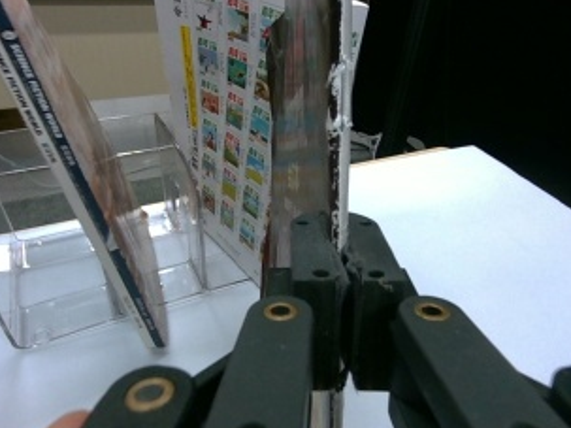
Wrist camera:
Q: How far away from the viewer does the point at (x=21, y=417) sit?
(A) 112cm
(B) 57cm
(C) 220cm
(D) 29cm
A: D
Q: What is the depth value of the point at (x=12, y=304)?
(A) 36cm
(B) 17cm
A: A
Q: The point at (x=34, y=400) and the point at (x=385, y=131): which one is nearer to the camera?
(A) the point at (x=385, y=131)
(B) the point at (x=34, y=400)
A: B
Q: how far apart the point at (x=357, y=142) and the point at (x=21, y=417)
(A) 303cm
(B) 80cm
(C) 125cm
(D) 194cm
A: D
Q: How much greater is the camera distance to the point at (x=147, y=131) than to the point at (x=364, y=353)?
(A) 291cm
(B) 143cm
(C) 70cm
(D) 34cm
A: D
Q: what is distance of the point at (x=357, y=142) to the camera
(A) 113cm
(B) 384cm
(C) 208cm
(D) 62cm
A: C
